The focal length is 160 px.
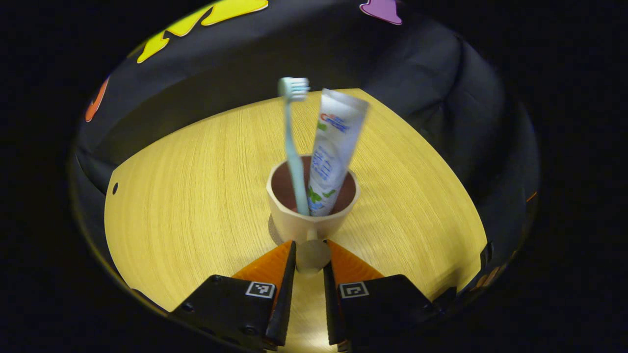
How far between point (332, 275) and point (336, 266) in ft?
0.035

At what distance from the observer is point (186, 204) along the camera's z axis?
0.680 feet

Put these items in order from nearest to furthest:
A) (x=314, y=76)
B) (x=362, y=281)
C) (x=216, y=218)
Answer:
(x=362, y=281) < (x=216, y=218) < (x=314, y=76)

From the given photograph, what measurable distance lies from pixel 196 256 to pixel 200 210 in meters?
0.088

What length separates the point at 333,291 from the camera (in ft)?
0.203

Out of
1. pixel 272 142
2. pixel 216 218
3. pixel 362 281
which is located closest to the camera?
pixel 362 281

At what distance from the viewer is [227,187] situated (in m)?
0.230

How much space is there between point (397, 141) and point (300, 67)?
0.331m

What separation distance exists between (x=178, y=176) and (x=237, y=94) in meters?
0.286

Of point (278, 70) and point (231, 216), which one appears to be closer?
point (231, 216)

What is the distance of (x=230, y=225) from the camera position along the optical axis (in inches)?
7.80

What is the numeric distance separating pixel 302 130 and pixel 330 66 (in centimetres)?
25.6

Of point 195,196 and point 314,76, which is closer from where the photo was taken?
point 195,196

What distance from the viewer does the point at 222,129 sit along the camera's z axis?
30.9 centimetres

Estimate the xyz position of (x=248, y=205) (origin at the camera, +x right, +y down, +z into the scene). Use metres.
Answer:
(-0.094, 0.041, 0.216)

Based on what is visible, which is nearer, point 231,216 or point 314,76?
point 231,216

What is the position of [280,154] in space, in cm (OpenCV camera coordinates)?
(-5.4, -5.3, 26.9)

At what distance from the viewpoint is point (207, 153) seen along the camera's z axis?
26.9 cm

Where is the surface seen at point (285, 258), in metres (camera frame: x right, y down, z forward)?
(-0.019, 0.062, 0.098)

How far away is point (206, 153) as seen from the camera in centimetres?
26.8

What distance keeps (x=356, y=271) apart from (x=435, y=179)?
0.962 ft

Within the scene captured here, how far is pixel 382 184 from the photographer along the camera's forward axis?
0.242 meters

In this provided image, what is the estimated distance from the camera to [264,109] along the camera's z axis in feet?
1.154
